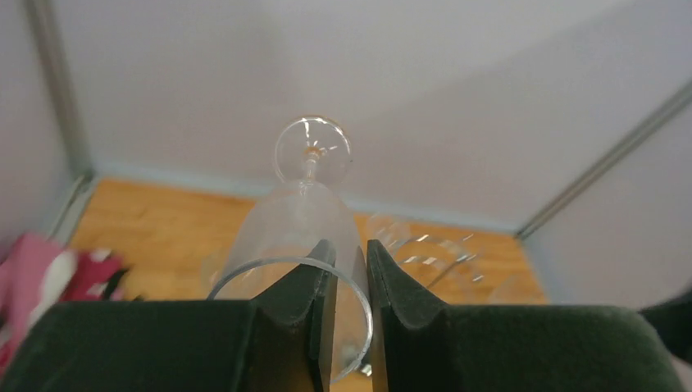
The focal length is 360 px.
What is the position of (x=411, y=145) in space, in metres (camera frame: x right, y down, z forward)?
(0.150, -0.116, 0.816)

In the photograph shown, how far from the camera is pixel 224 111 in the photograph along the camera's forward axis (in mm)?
685

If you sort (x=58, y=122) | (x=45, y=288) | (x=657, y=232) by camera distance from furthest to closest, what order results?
(x=657, y=232) > (x=58, y=122) > (x=45, y=288)

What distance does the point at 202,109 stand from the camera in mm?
677

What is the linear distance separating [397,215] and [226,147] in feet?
1.618

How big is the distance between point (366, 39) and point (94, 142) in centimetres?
55.9

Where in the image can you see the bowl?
(296,219)

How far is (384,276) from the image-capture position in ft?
0.319

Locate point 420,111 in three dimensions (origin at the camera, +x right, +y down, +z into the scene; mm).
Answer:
(157, -180, 749)

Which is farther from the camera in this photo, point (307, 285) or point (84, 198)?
point (84, 198)

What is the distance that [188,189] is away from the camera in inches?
31.71

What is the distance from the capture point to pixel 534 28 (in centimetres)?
64.4

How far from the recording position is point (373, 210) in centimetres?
96.7

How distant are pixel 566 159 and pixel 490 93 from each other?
0.360 m

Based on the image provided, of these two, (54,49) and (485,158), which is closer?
(54,49)

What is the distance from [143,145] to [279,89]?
30.1 centimetres

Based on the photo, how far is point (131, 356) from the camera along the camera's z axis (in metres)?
0.031

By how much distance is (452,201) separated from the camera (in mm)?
990
